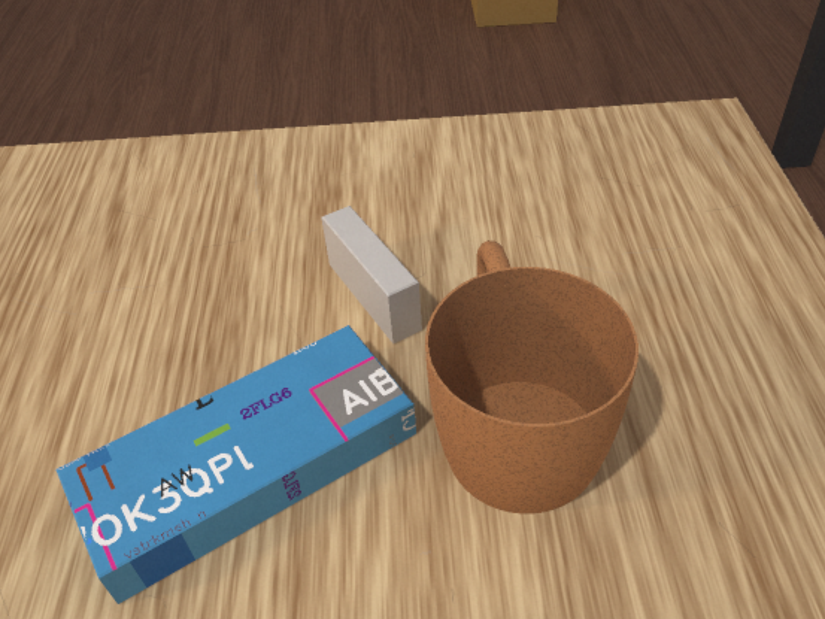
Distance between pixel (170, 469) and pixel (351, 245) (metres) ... 0.131 m
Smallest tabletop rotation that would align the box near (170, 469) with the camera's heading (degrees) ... 61 degrees
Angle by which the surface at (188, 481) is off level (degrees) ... 0 degrees
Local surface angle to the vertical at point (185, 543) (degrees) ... 0 degrees
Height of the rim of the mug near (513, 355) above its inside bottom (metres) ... 0.064 m
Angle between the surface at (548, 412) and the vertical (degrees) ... 90 degrees
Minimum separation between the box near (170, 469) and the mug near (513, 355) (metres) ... 0.009 m
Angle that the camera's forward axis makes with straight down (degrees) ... 44 degrees
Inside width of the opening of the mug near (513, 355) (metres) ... 0.074 m
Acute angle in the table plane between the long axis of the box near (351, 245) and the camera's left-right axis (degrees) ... 59 degrees
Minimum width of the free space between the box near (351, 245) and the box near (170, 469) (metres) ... 0.019 m
